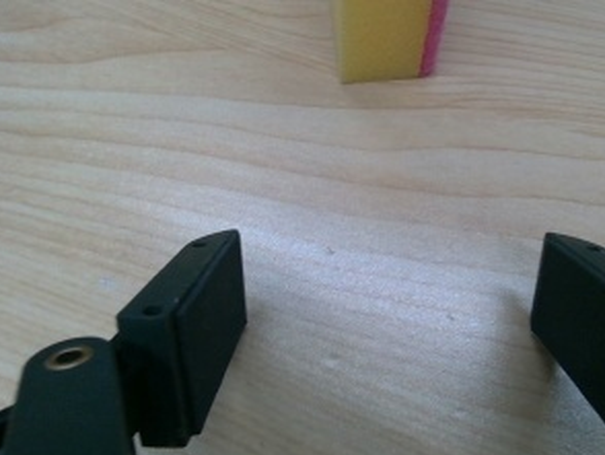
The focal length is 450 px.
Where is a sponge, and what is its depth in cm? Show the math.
Pixel: (387, 29)
Edge pixels: (336, 41), (439, 41)
Apparent size = 439 - 336 = 103 px
Physical size ≈ 3.1 cm
Depth = focal length × physical size / apparent size = 450 × 3.1 / 103 = 13.5 cm
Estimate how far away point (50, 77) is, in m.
0.144
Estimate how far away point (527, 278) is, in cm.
11.3
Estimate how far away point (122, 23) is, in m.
0.157
